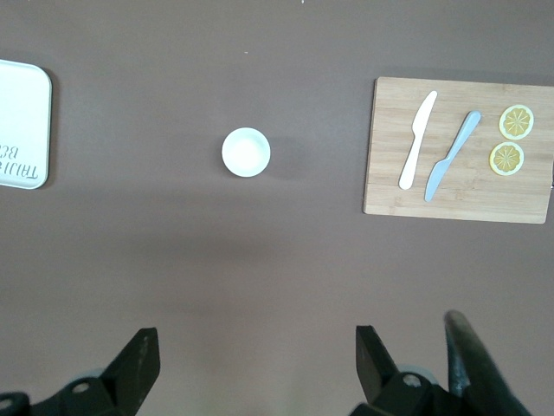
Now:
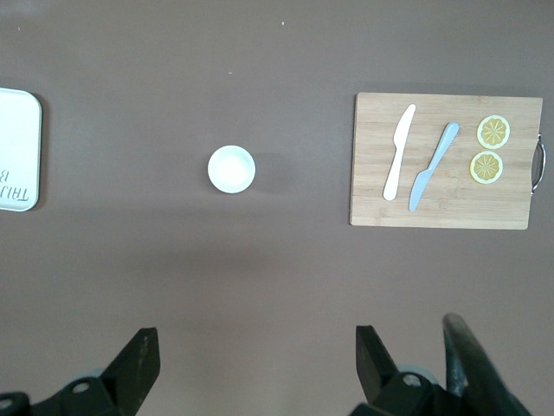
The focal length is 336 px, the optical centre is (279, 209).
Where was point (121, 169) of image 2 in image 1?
[132, 149]
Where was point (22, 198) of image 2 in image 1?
[32, 175]
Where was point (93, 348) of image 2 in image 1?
[102, 328]
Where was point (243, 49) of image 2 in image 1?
[261, 28]
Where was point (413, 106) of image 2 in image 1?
[434, 92]
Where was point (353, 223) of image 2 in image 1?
[367, 211]
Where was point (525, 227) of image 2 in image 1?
[543, 221]
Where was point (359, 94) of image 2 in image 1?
[379, 78]
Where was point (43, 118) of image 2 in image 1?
[53, 94]
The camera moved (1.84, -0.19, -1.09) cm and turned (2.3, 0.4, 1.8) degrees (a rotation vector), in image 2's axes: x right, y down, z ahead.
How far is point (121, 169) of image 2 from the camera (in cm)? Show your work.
Same point in image 1: (132, 149)
Lens distortion: small
Without the rotation = (132, 149) rotated by (-2.3, -0.4, -1.8) degrees = (129, 167)
Disparity in x = 129 − 121 = 8 px, too small to triangulate
Depth by eye ≈ 62.3 cm
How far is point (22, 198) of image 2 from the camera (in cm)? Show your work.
Same point in image 1: (32, 175)
Lens distortion: small
Without the rotation = (32, 175) rotated by (-2.3, -0.4, -1.8) degrees = (28, 196)
Disparity in x = 28 − 22 = 6 px, too small to triangulate
Depth by eye ≈ 62.6 cm
